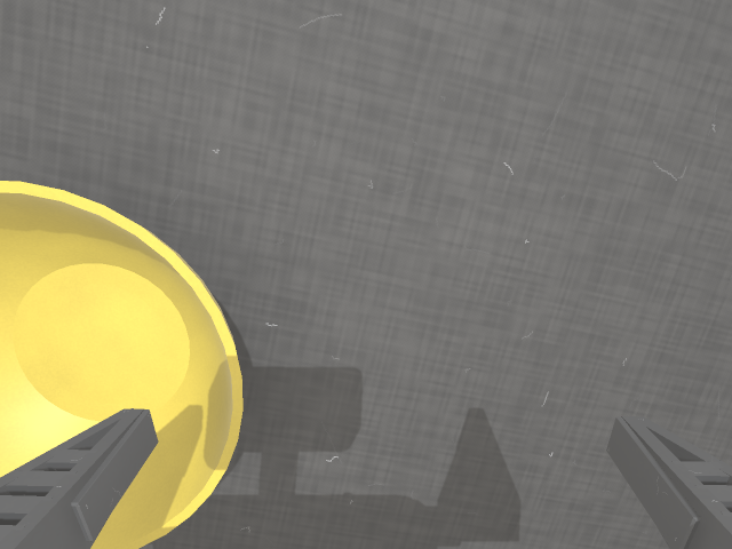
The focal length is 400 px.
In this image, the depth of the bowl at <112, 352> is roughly 15 cm.
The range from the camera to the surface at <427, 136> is 14 cm.
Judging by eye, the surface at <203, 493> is 12 cm from the camera.
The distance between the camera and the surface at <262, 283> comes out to 15 cm.
